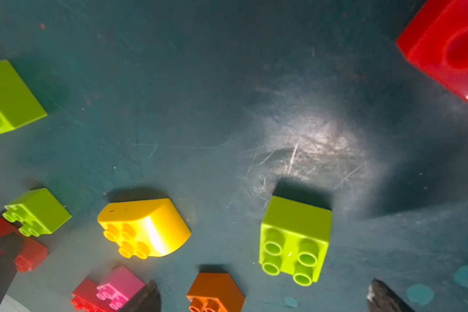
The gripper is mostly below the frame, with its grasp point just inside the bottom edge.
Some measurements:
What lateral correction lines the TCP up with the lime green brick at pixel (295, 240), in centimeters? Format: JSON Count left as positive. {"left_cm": -1.6}
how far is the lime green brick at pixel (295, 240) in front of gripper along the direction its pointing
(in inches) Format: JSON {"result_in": 0.7}
